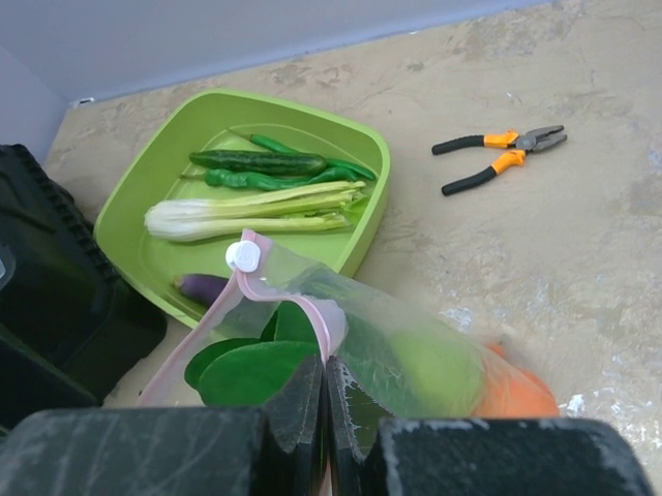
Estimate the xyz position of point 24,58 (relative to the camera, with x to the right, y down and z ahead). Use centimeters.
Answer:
(-56.5, -34.9, 82.2)

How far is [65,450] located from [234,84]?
2.540 feet

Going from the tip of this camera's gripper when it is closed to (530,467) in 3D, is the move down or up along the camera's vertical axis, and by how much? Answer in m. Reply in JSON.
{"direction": "up", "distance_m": 0.022}

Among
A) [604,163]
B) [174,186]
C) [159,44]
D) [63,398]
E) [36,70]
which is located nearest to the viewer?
[63,398]

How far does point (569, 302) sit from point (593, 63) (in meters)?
0.292

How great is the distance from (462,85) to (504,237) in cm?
22.1

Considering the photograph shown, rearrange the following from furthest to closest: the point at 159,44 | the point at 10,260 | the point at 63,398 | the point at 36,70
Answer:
1. the point at 36,70
2. the point at 159,44
3. the point at 10,260
4. the point at 63,398

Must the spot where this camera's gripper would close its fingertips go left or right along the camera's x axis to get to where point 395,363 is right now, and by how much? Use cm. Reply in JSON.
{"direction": "right", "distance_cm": 3.3}

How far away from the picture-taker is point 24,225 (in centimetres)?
48.4

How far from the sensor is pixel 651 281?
0.400 meters

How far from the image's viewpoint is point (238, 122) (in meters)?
0.640

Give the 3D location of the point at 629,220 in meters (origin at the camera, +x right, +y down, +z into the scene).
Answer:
(0.287, -0.026, 0.428)

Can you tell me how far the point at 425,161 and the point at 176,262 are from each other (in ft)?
1.153

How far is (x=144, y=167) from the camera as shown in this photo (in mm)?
617

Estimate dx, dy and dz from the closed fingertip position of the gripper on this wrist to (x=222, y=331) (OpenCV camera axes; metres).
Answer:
(-0.054, 0.006, 0.088)

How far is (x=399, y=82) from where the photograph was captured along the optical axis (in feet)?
1.994

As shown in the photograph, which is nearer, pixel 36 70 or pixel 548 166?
pixel 548 166

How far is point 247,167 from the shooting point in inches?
24.09

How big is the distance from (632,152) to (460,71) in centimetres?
22.8

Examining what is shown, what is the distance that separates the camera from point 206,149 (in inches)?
26.17

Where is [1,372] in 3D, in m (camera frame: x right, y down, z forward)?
(-0.153, 0.058, 0.205)

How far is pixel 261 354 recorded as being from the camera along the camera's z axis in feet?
0.655

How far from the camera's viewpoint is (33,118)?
85.3 cm

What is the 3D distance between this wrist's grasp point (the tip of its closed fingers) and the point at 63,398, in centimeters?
15.6

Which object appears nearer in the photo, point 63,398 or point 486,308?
point 63,398

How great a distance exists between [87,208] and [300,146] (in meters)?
0.394

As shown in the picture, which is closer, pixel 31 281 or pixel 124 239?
pixel 31 281
